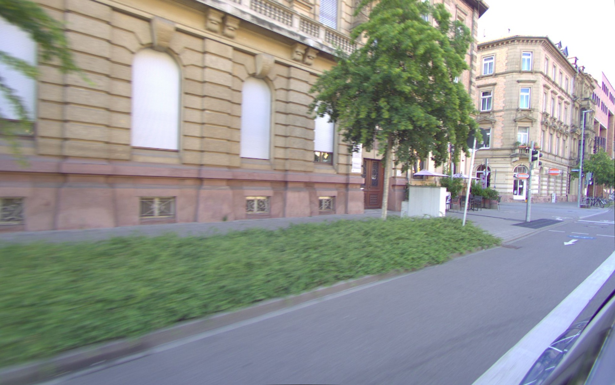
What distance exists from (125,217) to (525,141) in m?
35.1

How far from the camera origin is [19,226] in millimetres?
7202

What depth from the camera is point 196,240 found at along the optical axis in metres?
6.39

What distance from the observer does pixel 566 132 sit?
38.1 meters

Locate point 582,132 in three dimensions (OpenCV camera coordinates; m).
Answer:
(36.57, -7.13, 41.68)

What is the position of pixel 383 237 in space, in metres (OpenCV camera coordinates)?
(1.69, 0.98, 6.71)

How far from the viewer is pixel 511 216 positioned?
1564cm

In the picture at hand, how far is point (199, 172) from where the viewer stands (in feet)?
32.1

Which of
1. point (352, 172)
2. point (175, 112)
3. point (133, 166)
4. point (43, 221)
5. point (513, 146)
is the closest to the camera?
point (43, 221)

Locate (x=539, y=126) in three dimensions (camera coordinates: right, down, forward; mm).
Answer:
(23561, -5969, 31690)

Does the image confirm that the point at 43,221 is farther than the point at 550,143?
No

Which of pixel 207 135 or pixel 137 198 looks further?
pixel 207 135

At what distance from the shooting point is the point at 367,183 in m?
15.9

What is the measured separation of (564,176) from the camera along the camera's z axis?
126 ft

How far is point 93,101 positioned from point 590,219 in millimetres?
21100

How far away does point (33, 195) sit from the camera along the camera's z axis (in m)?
7.36

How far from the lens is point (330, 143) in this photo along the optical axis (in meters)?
13.9

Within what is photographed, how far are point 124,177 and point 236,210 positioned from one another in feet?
11.3

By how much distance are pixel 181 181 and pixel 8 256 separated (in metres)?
5.86

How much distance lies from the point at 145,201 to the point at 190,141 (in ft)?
7.00

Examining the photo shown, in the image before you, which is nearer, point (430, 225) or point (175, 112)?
point (430, 225)

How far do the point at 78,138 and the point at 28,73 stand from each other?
494 cm

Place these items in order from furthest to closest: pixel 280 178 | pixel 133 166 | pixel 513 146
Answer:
pixel 513 146 > pixel 280 178 > pixel 133 166
